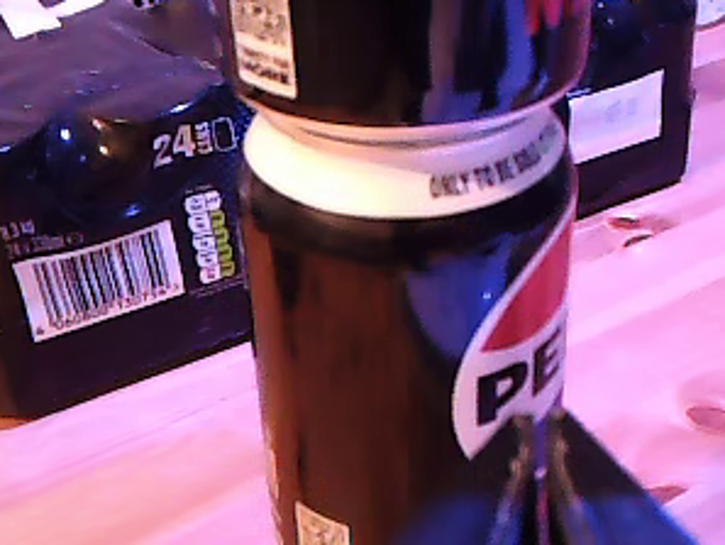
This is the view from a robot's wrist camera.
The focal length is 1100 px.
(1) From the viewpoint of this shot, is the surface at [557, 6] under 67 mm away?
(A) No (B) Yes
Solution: A
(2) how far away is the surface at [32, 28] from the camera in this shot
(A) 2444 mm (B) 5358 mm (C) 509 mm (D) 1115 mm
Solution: C
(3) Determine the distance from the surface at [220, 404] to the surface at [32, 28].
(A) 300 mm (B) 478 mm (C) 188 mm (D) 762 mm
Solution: C
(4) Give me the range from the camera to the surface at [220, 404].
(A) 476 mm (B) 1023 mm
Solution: A
